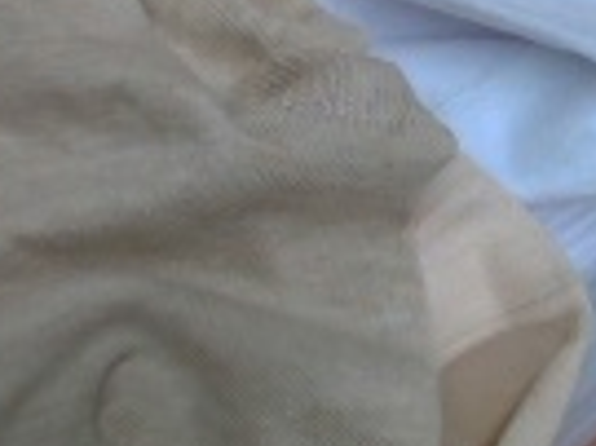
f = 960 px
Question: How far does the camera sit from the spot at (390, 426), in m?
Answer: 0.150

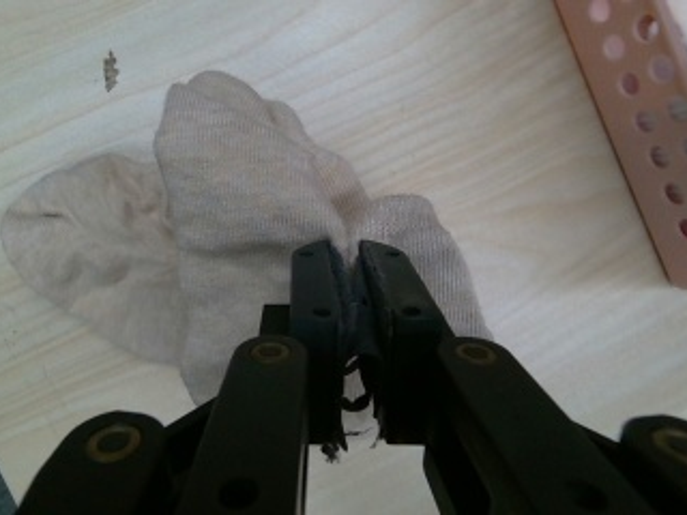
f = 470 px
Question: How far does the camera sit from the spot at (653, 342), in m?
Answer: 0.214

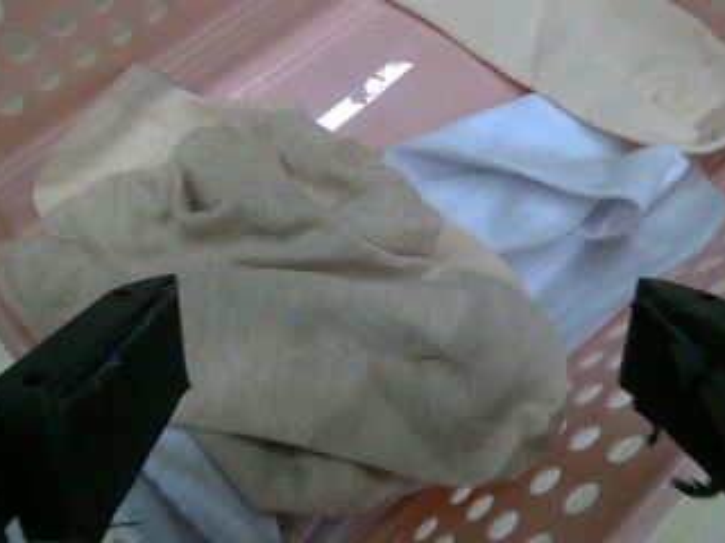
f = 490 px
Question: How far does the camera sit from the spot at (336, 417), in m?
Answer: 0.131

